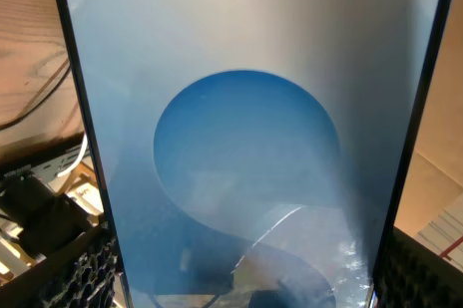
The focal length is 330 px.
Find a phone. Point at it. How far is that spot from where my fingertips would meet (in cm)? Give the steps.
Where the fingertips would meet: at (245, 243), depth ≈ 9.5 cm
Phone: at (253, 53), depth ≈ 7.2 cm
Ahead = object depth - fingertip depth = 7.2 - 9.5 = -2.3 cm
Right of the fingertips ≈ 0.2 cm
Down from the fingertips ≈ -5.0 cm
Distance = √(ahead² + right² + down²) = √((-2.3)² + 0.2² + (-5.0)²) = 5.5 cm
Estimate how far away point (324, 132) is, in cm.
7.9
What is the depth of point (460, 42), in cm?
76.1
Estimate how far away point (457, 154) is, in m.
0.81
